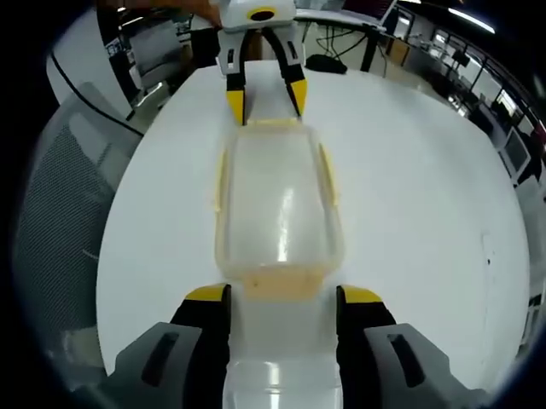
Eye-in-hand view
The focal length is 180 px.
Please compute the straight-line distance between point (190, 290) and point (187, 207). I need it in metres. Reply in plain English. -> Going straight from point (190, 290) to point (187, 207) covers 0.083 m.
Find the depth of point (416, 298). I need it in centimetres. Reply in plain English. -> Point (416, 298) is at a depth of 12.8 cm.
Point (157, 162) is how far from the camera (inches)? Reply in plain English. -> The camera is separated from point (157, 162) by 7.7 in.
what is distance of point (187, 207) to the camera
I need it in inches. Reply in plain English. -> Seen from the camera, point (187, 207) lies at a depth of 6.6 in.
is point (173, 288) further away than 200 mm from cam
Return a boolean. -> false
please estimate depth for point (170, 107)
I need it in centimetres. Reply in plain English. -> Along the camera's viewing axis, point (170, 107) is 25.5 cm out.
